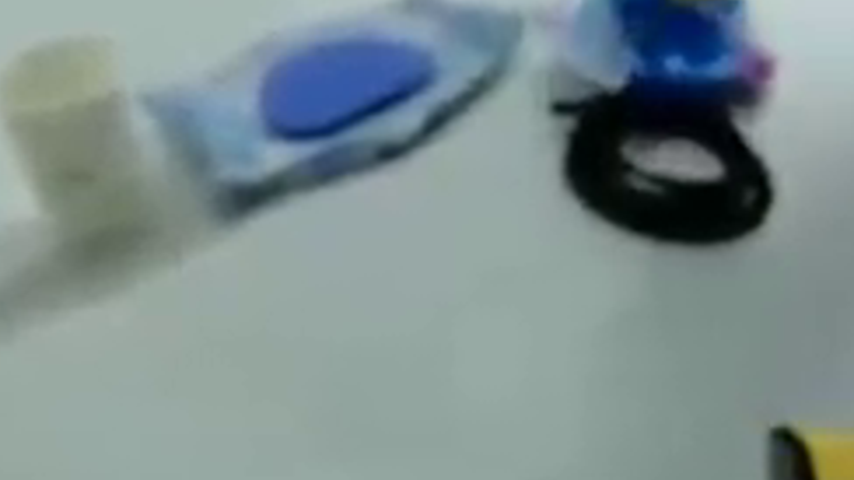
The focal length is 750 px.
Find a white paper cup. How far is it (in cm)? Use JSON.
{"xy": [64, 96], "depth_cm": 32.2}
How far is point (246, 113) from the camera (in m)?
0.422
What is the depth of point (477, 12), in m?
0.468
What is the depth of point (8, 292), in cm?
33.0
